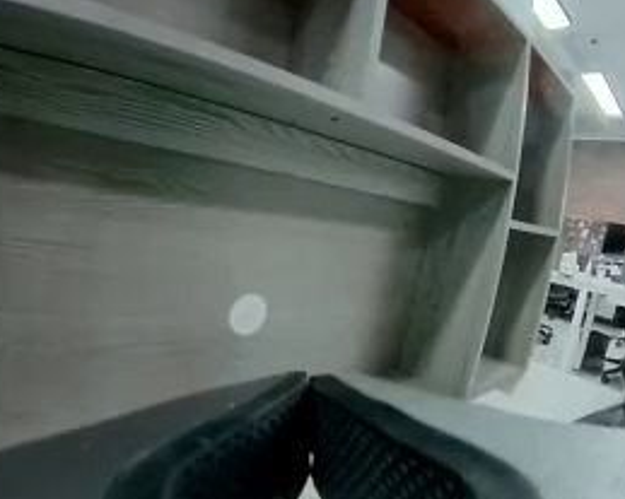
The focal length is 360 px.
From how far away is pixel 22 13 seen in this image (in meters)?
0.141

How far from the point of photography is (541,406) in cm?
54.7

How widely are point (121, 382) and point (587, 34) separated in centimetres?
445.0

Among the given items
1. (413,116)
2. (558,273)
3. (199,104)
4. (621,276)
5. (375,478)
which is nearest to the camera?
(375,478)

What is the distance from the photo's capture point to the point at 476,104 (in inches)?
20.15

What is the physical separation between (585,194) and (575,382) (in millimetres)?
5165

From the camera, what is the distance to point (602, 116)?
4070 mm

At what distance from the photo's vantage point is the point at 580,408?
21.93 inches

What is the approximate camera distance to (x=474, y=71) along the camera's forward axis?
511 mm

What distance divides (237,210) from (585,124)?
18.941ft

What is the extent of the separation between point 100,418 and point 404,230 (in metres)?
0.466

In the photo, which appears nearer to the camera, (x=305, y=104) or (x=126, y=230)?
(x=305, y=104)

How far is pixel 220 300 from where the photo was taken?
1.283 ft

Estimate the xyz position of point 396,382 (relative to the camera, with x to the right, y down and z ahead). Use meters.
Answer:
(0.139, 0.223, 0.590)

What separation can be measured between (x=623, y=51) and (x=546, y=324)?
122.79 inches

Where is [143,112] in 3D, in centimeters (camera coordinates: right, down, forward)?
(-14.9, -11.8, 28.5)

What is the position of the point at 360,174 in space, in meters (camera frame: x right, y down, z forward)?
(0.063, -0.096, 0.458)

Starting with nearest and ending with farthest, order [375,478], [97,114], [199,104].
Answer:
1. [375,478]
2. [97,114]
3. [199,104]

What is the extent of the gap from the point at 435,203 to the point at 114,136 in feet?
1.545

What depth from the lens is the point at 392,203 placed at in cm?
51.9

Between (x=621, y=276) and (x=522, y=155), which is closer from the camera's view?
(x=522, y=155)

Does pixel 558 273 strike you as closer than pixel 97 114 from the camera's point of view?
No

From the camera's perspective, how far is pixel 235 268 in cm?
39.4
